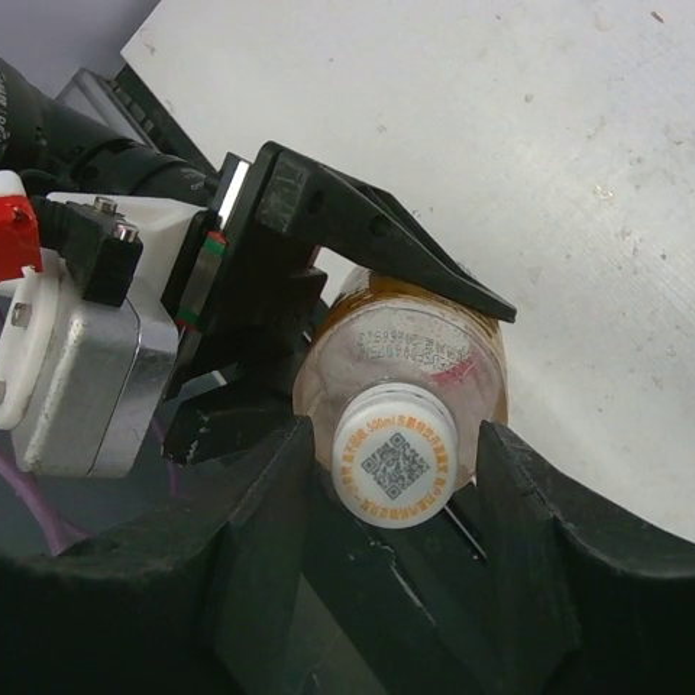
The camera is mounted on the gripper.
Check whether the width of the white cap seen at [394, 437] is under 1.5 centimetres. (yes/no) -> no
